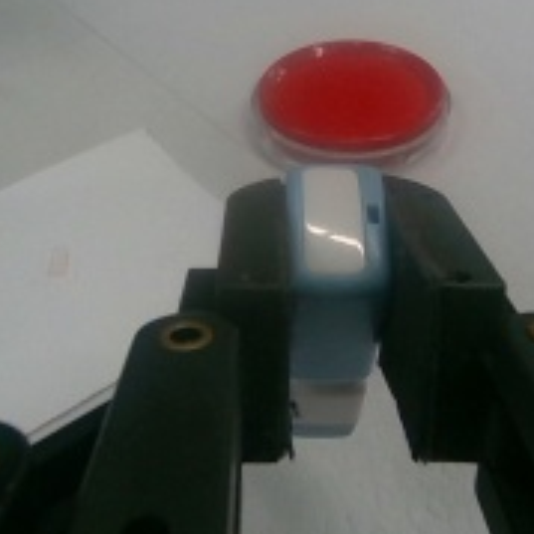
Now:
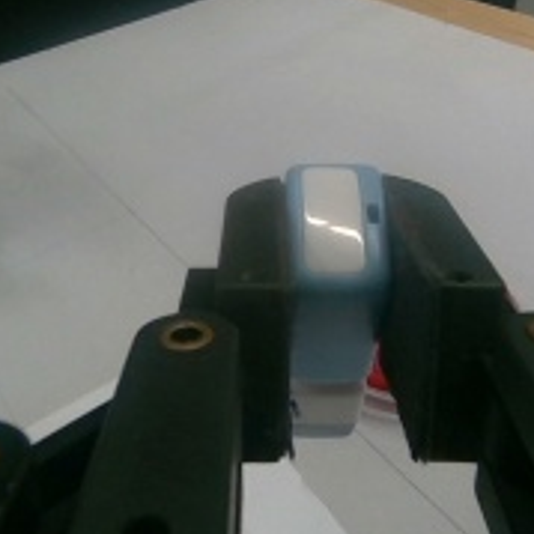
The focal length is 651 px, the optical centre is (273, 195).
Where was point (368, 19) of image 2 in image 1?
out of view
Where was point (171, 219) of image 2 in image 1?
[134, 37]
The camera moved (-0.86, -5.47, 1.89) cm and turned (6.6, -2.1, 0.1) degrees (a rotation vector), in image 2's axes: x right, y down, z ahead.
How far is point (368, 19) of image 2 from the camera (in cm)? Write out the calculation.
Same point in image 1: out of view, so can't triangulate
Estimated depth ~ 51.7 cm
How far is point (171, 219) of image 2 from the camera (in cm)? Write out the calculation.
Same point in image 1: (134, 37)
Lens distortion: small
With the camera's turn undone = (134, 37) rotated by (-6.6, 2.1, -0.1) degrees = (161, 116)
Parallax in y = 116 - 219 = -103 px
Pixels from centre = 116 - 195 = -79 px
Depth = (focal length * move down - pixels from centre * move ahead) / parallax = (651 * (-5.47) - (-79) * 1.89) / (-103) = (-3560.97 - (-149.31)) / (-103) = -3411.66 / (-103) = 33.1 cm
